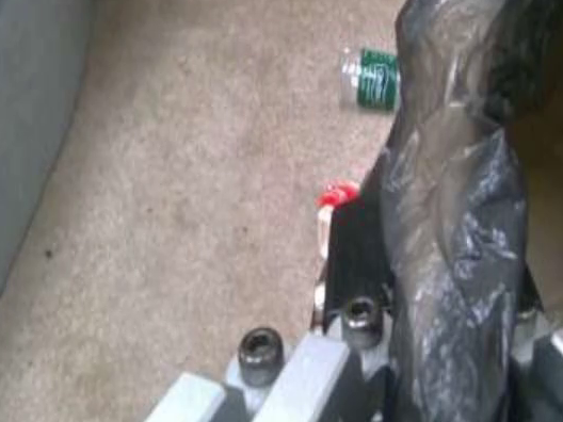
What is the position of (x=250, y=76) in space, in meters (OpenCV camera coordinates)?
(-0.048, -0.163, 0.860)

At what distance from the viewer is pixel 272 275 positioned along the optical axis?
26.65 inches

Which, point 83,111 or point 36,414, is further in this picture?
point 83,111

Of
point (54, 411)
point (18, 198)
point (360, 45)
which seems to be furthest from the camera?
point (360, 45)

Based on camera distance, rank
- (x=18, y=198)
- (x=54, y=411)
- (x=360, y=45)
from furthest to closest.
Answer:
1. (x=360, y=45)
2. (x=18, y=198)
3. (x=54, y=411)

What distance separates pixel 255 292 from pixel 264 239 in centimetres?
6.0

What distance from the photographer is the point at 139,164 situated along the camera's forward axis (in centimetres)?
80.2

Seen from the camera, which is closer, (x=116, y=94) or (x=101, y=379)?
(x=101, y=379)

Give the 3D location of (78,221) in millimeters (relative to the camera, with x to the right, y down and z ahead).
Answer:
(-269, 9, 765)

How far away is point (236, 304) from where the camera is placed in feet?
2.182

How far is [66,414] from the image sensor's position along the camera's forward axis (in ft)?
2.080

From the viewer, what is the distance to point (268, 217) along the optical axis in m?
0.720

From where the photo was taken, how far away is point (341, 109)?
79.7cm

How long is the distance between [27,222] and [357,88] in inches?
18.15

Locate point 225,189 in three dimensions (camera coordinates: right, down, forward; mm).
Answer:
(-75, -24, 757)

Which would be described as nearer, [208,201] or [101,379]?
[101,379]

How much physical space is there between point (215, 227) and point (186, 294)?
81mm

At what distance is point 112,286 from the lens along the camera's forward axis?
70.6cm

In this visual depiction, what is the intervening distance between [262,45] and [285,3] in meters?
0.095

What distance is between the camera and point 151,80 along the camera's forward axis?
34.79 inches

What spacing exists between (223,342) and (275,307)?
0.067 metres

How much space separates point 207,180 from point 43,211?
22.2 cm

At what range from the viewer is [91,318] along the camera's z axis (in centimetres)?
68.8
